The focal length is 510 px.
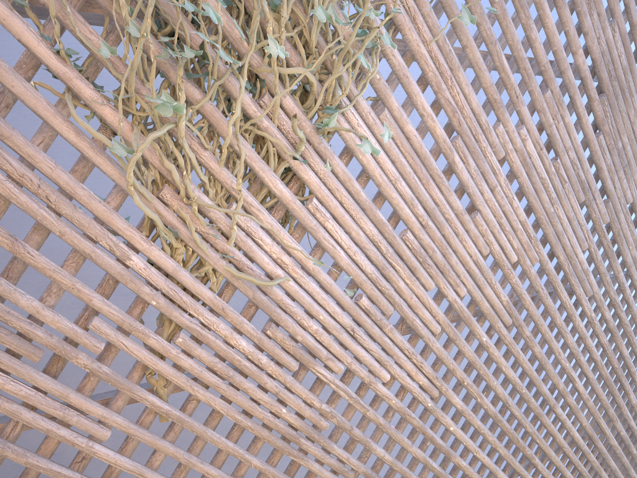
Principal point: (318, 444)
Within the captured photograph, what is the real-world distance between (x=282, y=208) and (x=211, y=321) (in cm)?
36

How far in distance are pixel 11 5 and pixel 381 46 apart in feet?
2.70

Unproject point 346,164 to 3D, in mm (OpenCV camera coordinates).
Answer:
(76, -753, 1372)

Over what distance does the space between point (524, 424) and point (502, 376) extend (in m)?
1.82

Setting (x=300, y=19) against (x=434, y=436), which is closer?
(x=300, y=19)

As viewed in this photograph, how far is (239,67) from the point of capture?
43.6 inches

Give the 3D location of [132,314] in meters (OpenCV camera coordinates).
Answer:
(-0.42, -0.30, 1.17)

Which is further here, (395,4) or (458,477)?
(458,477)

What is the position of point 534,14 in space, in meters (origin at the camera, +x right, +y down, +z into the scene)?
(1.26, -2.51, 2.99)

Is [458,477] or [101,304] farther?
[458,477]

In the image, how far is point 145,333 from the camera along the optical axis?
114cm

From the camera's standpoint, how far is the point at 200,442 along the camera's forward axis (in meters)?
1.35

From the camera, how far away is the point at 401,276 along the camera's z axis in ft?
5.00

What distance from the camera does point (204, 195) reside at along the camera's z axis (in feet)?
3.71

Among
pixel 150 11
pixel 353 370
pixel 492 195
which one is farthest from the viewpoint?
pixel 492 195

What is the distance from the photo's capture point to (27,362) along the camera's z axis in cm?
230

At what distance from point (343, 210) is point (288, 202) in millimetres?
165

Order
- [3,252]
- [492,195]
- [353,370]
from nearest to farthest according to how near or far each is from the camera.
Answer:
[353,370]
[492,195]
[3,252]

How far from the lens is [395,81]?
1384 mm

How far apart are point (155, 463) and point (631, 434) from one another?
2706 millimetres

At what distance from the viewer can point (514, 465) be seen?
2.15 meters

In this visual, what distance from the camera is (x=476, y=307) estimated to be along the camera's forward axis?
195cm

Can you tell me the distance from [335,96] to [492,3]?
2.14ft
